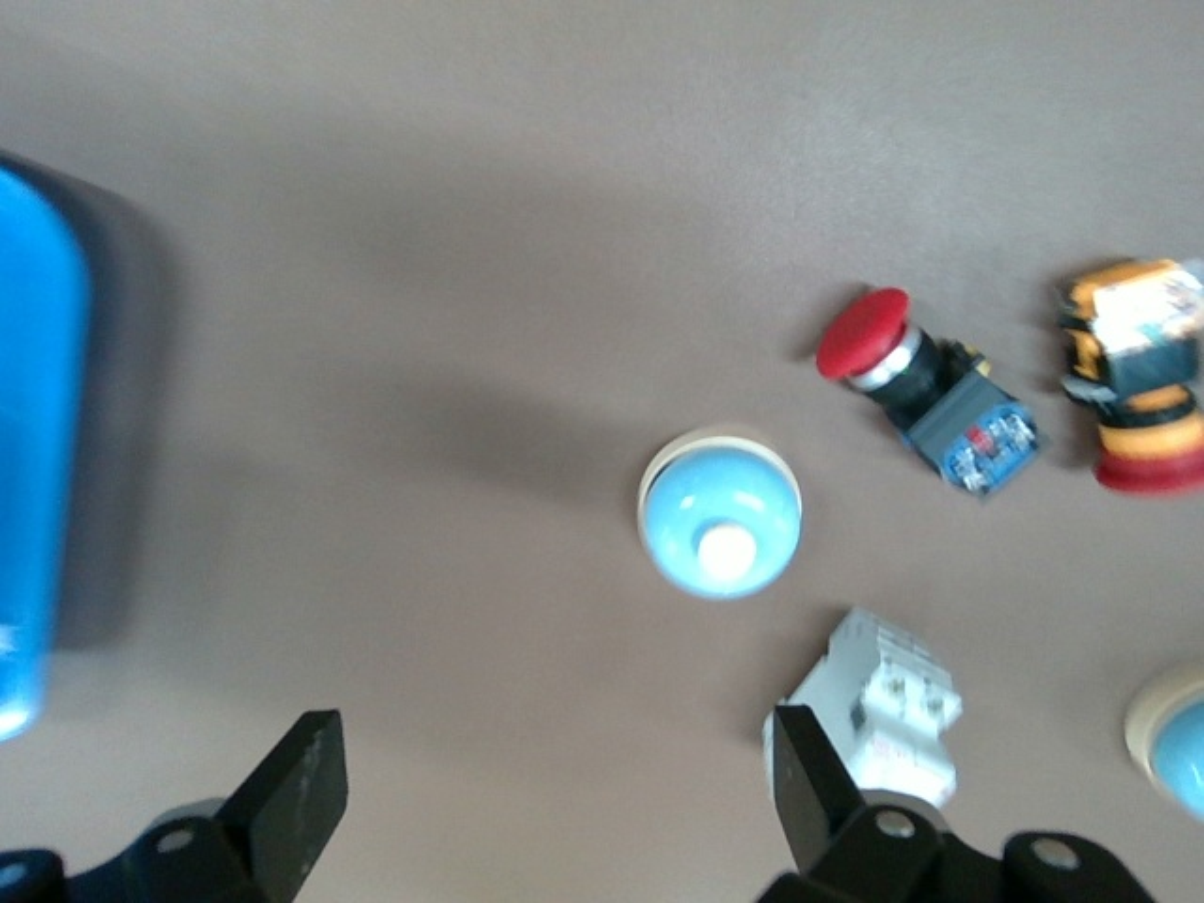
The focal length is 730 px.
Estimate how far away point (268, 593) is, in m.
0.328
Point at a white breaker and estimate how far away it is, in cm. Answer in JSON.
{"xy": [877, 723], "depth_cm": 26.4}
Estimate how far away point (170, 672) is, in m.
0.348
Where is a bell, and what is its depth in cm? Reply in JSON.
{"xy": [719, 512], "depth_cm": 25.7}
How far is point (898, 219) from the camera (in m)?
0.255
